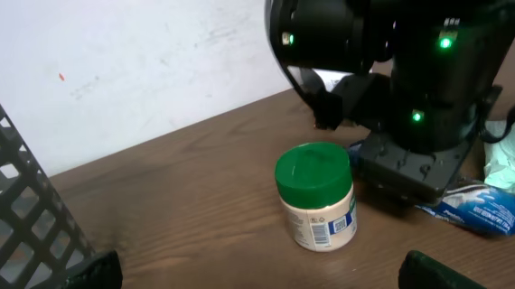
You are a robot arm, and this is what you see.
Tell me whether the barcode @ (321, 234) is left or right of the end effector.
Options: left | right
right
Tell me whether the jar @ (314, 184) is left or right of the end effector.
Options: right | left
right
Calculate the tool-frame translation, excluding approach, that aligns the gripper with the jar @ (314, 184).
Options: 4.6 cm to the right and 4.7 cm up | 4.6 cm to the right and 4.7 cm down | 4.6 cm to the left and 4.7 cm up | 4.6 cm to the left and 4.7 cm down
4.6 cm to the right and 4.7 cm down
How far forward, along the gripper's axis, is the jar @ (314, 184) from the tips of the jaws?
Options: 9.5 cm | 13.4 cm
13.4 cm
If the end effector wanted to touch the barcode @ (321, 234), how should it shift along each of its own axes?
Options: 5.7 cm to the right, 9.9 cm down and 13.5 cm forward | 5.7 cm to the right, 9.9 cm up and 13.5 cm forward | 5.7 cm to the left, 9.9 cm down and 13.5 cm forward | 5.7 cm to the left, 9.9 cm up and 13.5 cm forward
5.7 cm to the right, 9.9 cm down and 13.5 cm forward
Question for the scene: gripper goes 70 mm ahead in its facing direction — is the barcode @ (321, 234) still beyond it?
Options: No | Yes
Yes
